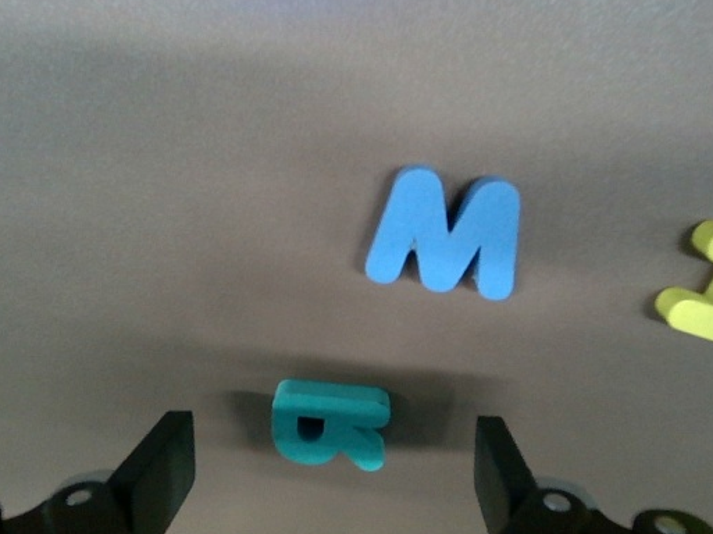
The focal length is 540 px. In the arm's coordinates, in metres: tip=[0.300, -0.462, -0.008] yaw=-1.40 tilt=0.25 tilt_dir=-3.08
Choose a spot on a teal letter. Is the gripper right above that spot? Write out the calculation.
Teal letter: pixel (328, 422)
Spot straight below the gripper: (334, 447)
Gap right in the image ≈ -0.001 m
Gap up in the image ≈ 0.012 m
Image right, in the arm's axes = (cos(yaw), sin(yaw)) = (cos(-1.40), sin(-1.40)) = (0.170, -0.985)
Image up, in the arm's axes = (-sin(yaw), cos(yaw)) = (0.985, 0.170)
Move = gap right × image right + gap up × image up = -0.001 × (0.170, -0.985) + 0.012 × (0.985, 0.170) = (0.012, 0.003) m
Target = tip + move = (0.300, -0.462) + (0.012, 0.003) = (0.312, -0.459) m
Length of the move = √(0.012² + 0.003²) = 0.012 m
Lined up (within 0.02 m)? 0.012 < 0.02, so yes
